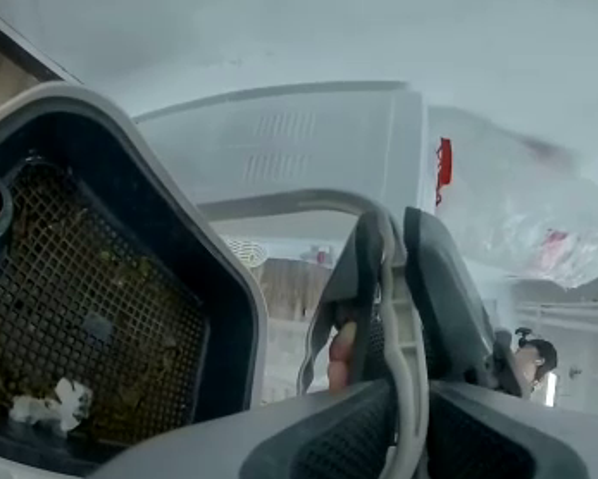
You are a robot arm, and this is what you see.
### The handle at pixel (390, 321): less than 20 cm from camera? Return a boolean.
true

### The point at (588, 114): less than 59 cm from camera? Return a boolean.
true

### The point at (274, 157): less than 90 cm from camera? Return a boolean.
true

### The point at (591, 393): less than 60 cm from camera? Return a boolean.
false

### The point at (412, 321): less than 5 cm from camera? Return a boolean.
false

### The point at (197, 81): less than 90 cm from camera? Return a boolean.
true

